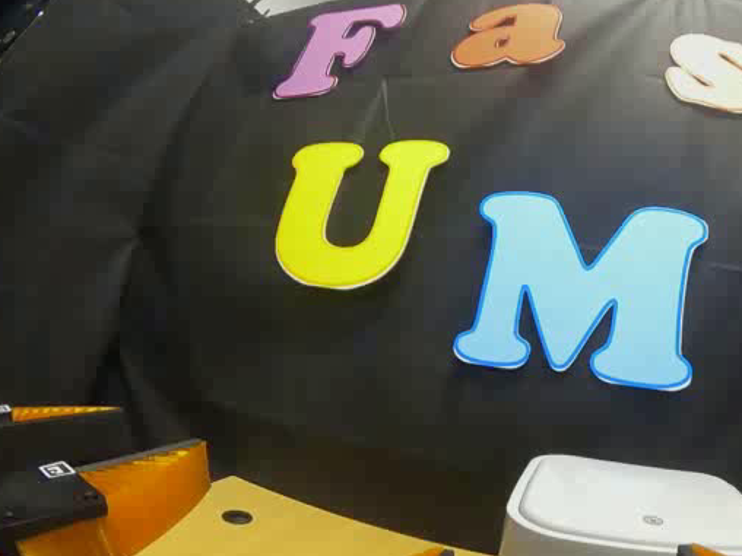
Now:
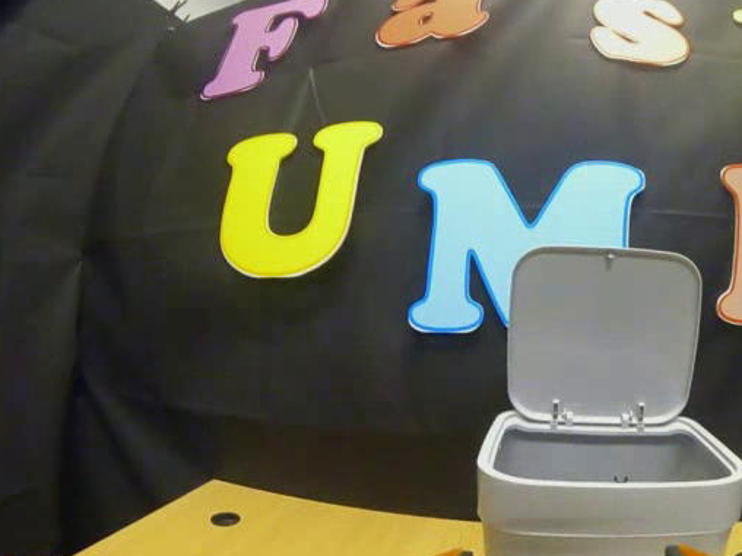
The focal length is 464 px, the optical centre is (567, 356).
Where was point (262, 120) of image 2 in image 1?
[331, 126]
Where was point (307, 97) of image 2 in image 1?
[377, 109]
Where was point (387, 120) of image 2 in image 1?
[455, 142]
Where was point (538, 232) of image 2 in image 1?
[595, 276]
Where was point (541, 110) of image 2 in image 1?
[609, 149]
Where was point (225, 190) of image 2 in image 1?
[287, 192]
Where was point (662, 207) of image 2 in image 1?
[722, 262]
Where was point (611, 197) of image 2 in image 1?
[672, 247]
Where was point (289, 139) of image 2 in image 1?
[356, 150]
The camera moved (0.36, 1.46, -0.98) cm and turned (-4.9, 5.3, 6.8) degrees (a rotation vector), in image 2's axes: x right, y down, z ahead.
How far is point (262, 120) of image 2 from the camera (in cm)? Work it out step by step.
Match in image 1: (331, 126)
Lens distortion: too large to triangulate
Depth ≈ 61.6 cm
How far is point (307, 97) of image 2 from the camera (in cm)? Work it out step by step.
Match in image 1: (377, 109)
Lens distortion: too large to triangulate
Depth ≈ 62.4 cm
